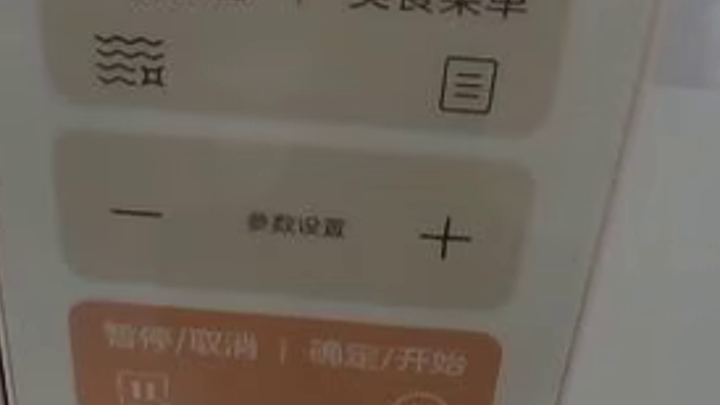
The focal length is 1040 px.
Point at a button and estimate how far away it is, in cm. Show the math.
Pixel: (321, 224)
Edge pixels: (58, 206), (524, 238)
Size in pixels = √((524 − 58)² + (238 − 206)²) = 467 px
Real size ≈ 5.9 cm
Depth = focal length × real size ÷ size in pixels = 1040 × 5.9 ÷ 467 = 13.1 cm
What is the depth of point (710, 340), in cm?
29.0
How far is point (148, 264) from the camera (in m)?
0.135
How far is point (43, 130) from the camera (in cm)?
12.6
